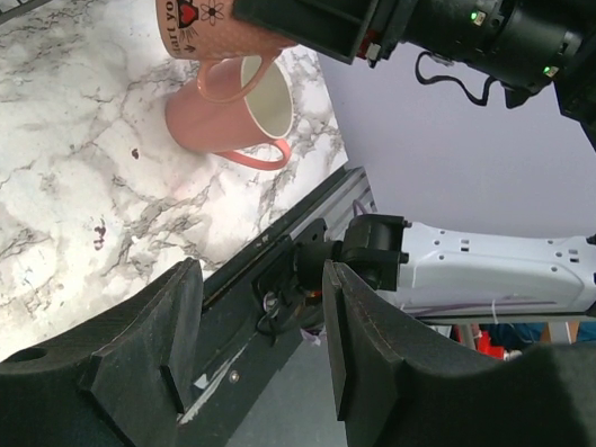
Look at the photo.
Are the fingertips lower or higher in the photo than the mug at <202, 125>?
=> lower
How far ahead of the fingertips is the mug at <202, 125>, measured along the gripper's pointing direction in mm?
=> 241mm
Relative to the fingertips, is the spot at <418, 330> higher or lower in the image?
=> lower
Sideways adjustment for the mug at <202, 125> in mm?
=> 66mm to the left
